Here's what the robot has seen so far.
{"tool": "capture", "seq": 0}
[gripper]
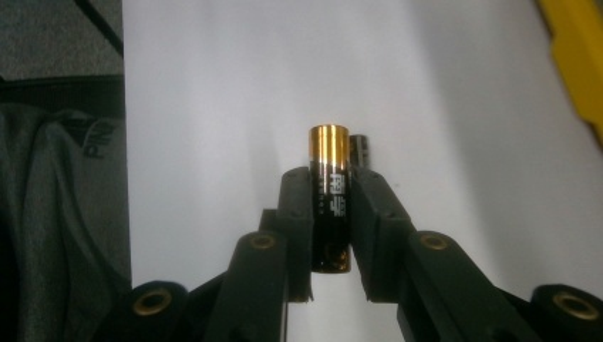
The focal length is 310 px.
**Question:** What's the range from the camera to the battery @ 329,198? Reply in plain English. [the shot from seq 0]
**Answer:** The camera is 8.9cm from the battery @ 329,198.

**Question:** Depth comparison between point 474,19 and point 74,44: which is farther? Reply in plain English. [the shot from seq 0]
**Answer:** Point 74,44 sits farther back.

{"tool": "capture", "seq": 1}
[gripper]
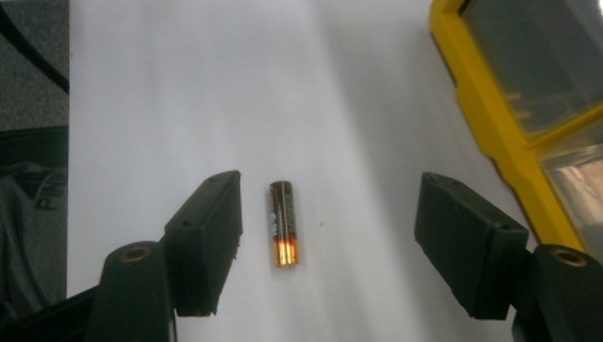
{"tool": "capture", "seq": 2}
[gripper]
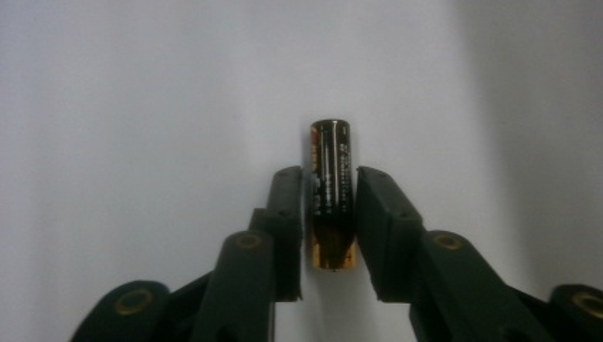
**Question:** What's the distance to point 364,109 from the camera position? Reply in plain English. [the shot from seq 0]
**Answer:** Somewhere near 18.4cm.

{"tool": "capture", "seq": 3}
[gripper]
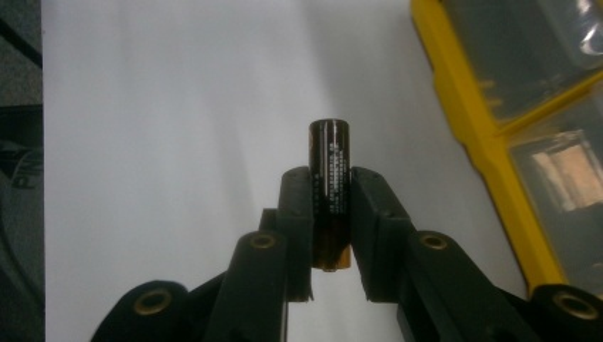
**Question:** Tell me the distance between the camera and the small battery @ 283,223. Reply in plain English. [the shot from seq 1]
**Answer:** 17.7cm.

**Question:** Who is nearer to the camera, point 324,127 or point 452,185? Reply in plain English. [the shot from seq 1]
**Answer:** Pretty sure it's point 452,185.

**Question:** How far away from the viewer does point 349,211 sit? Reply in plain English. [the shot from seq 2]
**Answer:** Roughly 9.2cm.

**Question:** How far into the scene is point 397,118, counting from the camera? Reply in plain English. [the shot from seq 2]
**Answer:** Depth: 11.7cm.

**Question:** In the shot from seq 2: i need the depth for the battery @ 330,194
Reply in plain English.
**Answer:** Looks like 9.6cm.

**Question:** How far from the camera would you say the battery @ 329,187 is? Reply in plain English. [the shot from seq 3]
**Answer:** It's about 9.1cm away.

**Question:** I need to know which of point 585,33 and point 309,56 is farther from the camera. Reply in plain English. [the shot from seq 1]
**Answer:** Point 309,56 is further away.

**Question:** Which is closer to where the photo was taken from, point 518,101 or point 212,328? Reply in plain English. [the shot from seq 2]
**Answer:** It looks like point 212,328 is nearer.

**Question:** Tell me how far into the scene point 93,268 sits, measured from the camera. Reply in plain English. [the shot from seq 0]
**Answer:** That's 21.9cm.

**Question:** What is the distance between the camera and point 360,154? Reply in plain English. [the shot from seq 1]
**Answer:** 21.1cm, roughly.

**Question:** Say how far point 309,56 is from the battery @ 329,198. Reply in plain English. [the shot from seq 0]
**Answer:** 12.7cm

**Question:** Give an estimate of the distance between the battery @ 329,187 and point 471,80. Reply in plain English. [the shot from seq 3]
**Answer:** Best guess: 18.5cm.

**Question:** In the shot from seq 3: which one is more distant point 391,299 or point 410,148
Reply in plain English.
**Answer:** It would be point 410,148.

